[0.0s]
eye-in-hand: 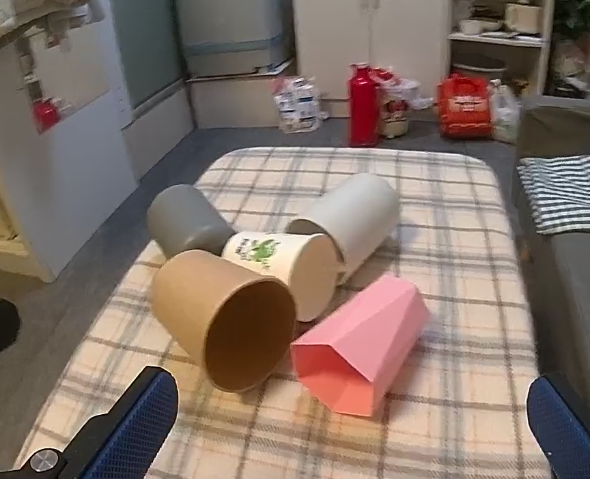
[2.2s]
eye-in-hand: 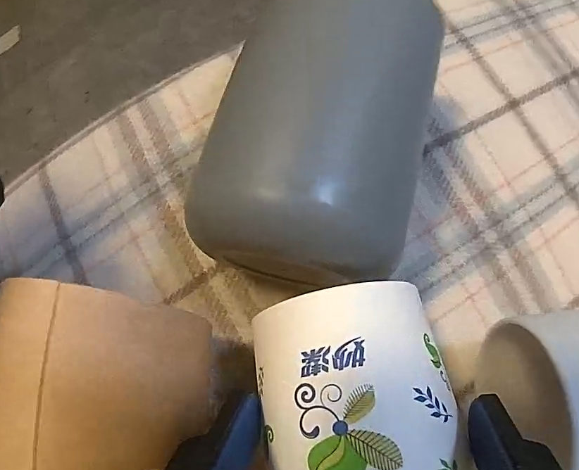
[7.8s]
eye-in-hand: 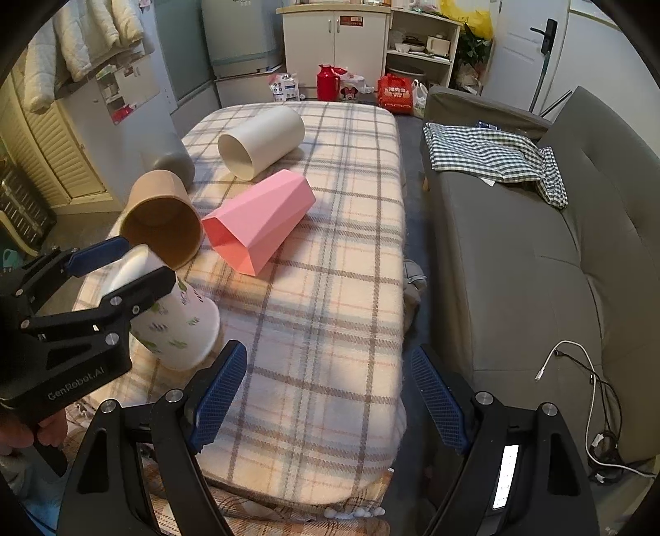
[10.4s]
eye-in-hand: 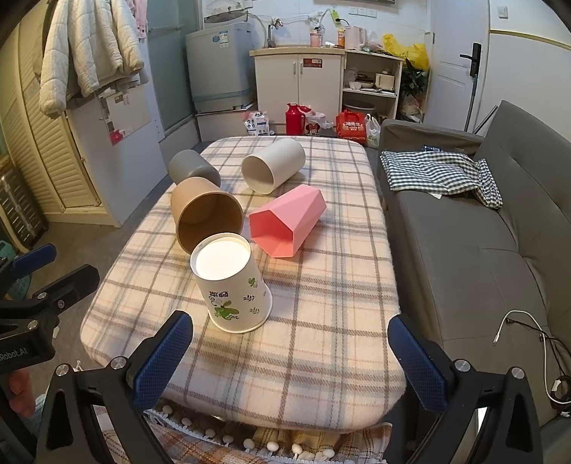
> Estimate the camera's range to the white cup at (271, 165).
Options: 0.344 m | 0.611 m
0.344 m
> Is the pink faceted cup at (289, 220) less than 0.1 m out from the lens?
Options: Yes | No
No
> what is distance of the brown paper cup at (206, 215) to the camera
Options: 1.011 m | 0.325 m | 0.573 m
0.325 m
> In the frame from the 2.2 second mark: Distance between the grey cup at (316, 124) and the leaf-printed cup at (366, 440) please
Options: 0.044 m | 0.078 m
0.078 m
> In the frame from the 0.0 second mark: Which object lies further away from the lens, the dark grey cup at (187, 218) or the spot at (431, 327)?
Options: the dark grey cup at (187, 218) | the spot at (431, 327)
the dark grey cup at (187, 218)
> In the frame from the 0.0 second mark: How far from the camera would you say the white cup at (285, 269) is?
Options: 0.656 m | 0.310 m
0.310 m
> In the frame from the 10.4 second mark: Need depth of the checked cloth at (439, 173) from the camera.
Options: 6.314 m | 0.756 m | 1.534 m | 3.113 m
0.756 m
